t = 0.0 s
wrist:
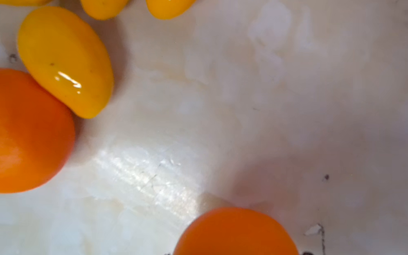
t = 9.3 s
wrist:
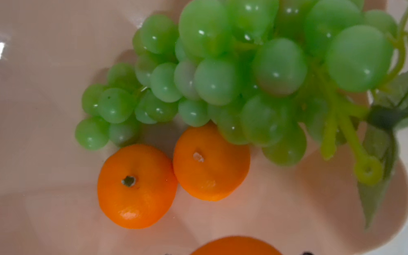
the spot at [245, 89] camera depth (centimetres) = 11
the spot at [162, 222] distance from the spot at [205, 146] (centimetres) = 6
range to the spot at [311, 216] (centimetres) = 14
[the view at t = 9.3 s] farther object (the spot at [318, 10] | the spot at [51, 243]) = spot at [51, 243]
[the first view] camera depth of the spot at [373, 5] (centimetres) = 9
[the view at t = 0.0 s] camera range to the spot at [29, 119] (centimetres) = 10
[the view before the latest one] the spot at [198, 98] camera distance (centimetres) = 11
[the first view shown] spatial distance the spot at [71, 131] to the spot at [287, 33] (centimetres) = 9
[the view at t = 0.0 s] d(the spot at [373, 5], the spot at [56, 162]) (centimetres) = 13
